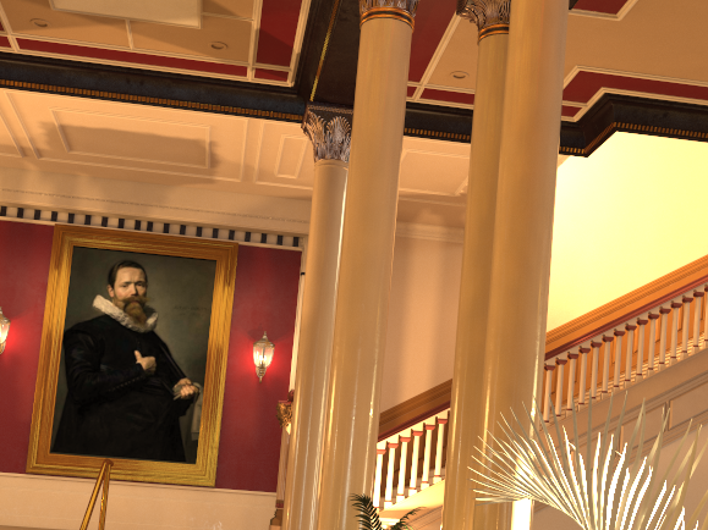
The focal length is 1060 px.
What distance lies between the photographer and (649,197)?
54.0ft

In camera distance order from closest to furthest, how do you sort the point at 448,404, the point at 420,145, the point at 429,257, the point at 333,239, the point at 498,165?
the point at 498,165 < the point at 333,239 < the point at 448,404 < the point at 420,145 < the point at 429,257

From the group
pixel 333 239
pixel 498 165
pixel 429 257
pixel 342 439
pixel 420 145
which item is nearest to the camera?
pixel 342 439

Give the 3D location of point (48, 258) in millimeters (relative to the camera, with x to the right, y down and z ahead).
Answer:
(-4210, -72, 14828)

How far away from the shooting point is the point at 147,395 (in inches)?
573

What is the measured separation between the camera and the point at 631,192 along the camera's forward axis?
16464 mm

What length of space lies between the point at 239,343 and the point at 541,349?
29.9 ft

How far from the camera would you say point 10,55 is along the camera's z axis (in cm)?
1060

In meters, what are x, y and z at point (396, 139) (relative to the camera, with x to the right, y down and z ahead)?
(0.28, -0.82, 7.26)

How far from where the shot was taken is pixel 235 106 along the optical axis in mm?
10927

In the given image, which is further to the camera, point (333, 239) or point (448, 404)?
point (448, 404)

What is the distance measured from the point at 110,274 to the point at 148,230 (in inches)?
32.2

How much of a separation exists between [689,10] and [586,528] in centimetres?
782

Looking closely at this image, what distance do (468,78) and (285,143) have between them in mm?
3125

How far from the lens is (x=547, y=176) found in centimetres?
642

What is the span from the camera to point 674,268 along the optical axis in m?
16.3

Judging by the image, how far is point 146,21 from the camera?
972cm

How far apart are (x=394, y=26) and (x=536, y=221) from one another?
1883mm

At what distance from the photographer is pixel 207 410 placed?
14601 millimetres

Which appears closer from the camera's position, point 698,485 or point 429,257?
point 698,485

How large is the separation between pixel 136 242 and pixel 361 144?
27.4 feet

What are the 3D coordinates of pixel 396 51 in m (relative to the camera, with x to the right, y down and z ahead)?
(0.27, -1.40, 7.35)

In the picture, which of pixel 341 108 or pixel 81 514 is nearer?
pixel 341 108
